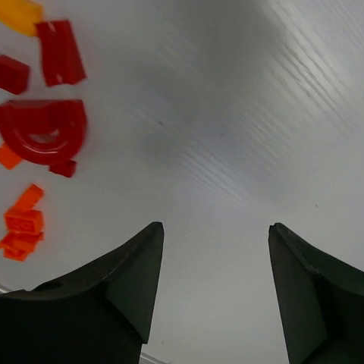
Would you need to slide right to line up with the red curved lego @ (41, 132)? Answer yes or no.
no
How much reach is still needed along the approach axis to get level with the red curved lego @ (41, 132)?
The red curved lego @ (41, 132) is 6.3 cm ahead.
